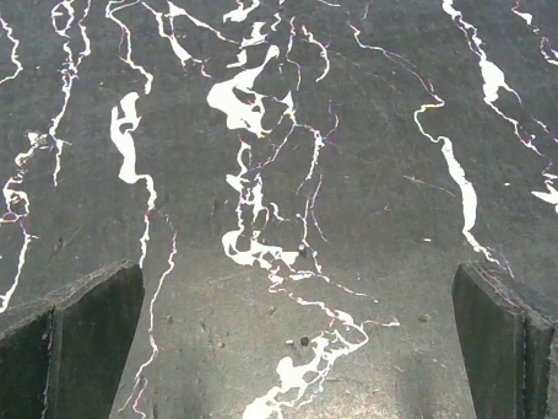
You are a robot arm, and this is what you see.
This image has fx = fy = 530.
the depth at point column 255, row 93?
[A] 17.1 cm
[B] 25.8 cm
B
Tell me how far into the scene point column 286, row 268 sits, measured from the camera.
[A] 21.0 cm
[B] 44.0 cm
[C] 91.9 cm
A
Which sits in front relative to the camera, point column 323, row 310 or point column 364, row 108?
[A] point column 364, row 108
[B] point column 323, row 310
B
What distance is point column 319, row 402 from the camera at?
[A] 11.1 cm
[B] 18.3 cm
B
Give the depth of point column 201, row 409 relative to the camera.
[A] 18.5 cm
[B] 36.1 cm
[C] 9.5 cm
A
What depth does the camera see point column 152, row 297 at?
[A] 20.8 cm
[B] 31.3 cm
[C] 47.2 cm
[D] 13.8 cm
A
